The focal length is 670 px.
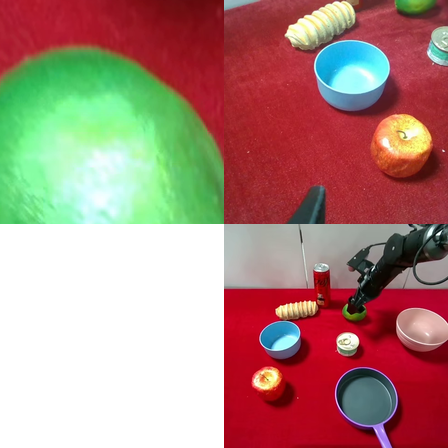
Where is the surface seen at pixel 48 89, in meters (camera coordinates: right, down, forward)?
(-0.013, -0.005, 0.141)

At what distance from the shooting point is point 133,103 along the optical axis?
0.138 metres

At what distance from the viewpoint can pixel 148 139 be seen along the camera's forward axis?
133mm

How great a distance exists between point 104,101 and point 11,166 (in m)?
0.022

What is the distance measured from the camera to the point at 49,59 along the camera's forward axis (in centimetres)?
15.1

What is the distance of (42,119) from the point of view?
135mm

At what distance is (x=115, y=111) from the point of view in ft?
0.445

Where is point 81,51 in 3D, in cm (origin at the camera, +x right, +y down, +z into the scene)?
(-0.7, -1.4, 15.4)

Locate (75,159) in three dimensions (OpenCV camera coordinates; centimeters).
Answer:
(-0.7, 0.9, 13.0)

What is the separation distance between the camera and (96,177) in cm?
12.8

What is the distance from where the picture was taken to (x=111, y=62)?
14.8cm

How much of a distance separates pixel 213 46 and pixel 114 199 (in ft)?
0.274

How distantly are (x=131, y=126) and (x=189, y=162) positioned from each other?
0.014 m

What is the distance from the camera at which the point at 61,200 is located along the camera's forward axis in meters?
0.127

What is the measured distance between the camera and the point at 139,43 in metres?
0.194
